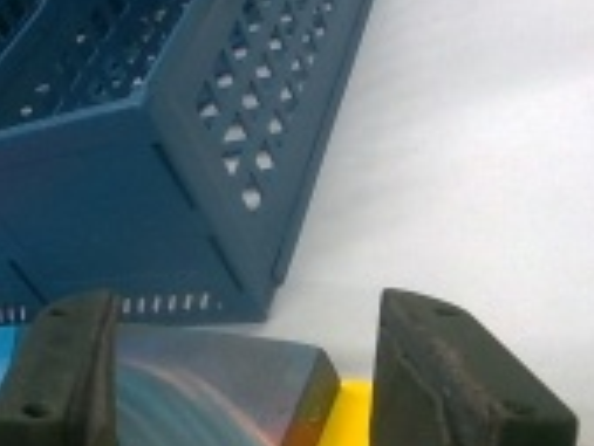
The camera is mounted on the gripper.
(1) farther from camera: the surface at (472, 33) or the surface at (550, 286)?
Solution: surface at (472, 33)
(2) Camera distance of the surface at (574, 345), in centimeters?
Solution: 21.0
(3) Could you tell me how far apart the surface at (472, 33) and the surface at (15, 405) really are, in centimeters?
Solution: 30.3
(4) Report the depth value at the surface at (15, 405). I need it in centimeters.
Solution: 7.0
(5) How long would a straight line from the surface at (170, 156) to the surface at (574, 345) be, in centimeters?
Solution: 11.8
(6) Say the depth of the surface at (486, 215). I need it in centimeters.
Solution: 25.7
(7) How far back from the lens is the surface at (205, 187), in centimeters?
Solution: 22.4
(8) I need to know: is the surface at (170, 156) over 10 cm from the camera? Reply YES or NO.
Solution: YES
